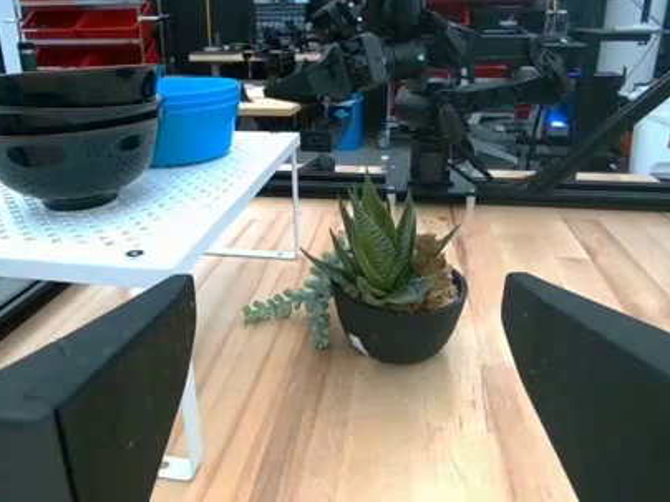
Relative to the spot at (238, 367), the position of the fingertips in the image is higher.
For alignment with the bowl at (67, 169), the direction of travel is left.
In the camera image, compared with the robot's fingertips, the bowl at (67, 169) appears higher.
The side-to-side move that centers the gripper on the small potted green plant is 5 cm right.
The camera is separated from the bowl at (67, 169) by 30 cm.
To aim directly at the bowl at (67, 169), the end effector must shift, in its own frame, down.
